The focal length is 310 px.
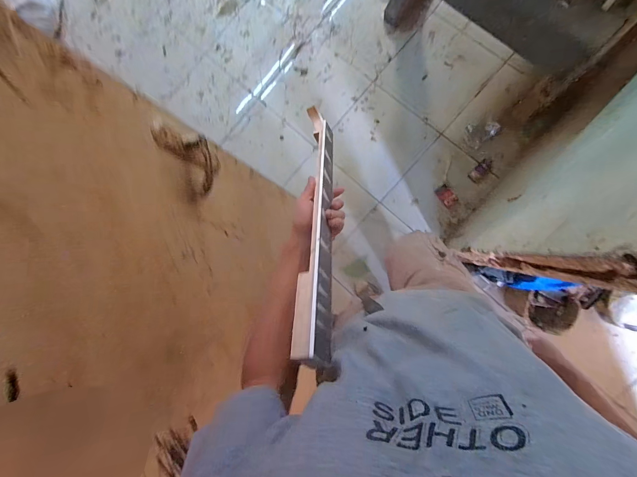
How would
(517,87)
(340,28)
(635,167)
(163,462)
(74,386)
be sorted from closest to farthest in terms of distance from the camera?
(74,386) → (163,462) → (635,167) → (517,87) → (340,28)

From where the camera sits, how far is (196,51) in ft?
5.15

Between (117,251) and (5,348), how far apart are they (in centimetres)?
12.9

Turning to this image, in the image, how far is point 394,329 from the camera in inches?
16.14

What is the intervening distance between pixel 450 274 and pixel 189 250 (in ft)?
1.62

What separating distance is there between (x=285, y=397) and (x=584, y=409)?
323 millimetres

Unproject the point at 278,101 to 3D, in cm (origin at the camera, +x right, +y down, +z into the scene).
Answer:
(-19.3, -66.2, 150.5)

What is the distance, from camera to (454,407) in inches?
9.75

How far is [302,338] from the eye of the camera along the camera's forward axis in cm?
40.5

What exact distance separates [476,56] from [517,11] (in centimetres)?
59.0

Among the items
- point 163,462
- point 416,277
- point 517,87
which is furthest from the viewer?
point 517,87

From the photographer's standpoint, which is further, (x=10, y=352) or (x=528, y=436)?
(x=10, y=352)

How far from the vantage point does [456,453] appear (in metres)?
0.20

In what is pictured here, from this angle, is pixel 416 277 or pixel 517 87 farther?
pixel 517 87

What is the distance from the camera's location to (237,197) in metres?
0.64

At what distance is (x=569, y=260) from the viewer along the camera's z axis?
0.47 m

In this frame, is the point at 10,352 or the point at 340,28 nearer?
the point at 10,352

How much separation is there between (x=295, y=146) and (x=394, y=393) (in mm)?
1338

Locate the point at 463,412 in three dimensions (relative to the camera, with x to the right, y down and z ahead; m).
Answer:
(0.112, 0.134, 0.241)

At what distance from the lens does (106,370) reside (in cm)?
31.8

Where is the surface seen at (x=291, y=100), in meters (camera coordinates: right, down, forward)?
(-0.130, -0.659, 1.488)

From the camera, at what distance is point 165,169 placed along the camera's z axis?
43.5 centimetres

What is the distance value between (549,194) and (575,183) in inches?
3.05
